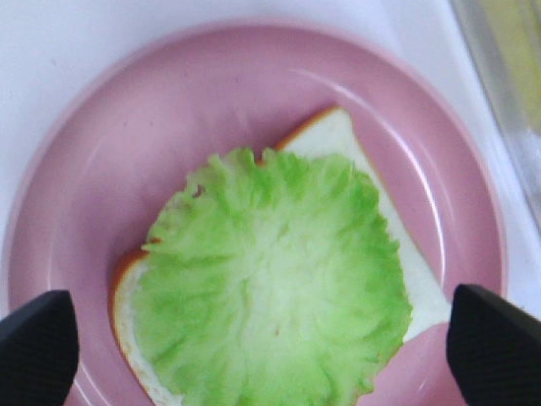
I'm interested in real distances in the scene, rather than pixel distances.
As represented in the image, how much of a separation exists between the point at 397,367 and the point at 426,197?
0.083 m

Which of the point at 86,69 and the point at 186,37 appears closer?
the point at 186,37

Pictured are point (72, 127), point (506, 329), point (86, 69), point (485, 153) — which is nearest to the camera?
point (506, 329)

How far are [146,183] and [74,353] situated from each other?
0.101 metres

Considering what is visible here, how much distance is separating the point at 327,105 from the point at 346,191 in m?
0.042

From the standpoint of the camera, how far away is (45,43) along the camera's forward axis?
0.660 feet

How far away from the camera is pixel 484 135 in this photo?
24.9 centimetres

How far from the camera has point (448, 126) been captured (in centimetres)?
21.2

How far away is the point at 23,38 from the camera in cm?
19.9

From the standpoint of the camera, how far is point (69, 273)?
200mm

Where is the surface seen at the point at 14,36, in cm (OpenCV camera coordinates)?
(-10.5, -6.8, 19.8)

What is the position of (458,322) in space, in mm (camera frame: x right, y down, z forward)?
(45, 28, 118)

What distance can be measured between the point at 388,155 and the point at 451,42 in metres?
0.068

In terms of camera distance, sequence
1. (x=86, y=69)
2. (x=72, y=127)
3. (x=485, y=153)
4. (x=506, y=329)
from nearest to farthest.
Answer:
(x=506, y=329)
(x=72, y=127)
(x=86, y=69)
(x=485, y=153)

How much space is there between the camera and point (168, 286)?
0.191 metres

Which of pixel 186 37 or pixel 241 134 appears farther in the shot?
pixel 241 134

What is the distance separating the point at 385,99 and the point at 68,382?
16.8cm

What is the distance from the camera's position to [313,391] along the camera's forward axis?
20.8cm

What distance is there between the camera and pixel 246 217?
0.197m

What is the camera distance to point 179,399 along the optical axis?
19.7cm

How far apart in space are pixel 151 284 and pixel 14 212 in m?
0.057

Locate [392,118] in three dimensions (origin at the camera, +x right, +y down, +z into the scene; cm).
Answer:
(5.6, -3.9, 22.3)

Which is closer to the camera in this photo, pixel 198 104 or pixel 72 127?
pixel 72 127
